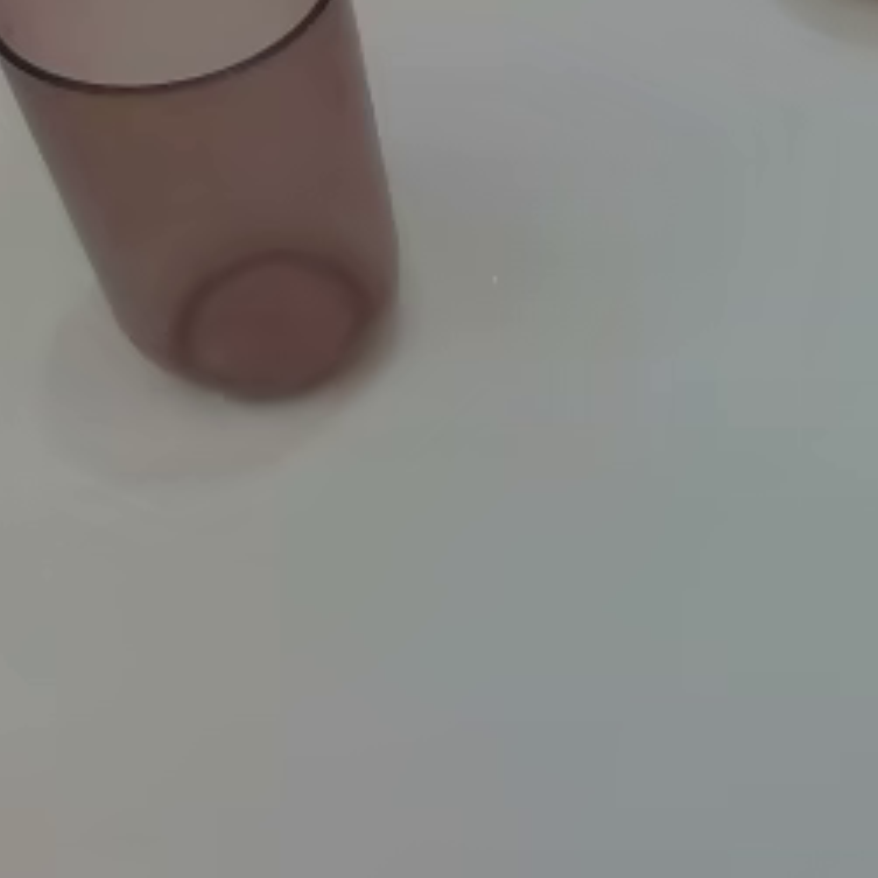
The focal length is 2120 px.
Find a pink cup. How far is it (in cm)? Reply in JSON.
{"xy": [194, 117], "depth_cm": 37.0}
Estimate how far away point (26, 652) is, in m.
0.40
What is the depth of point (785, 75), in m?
0.50
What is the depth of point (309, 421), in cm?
43.8
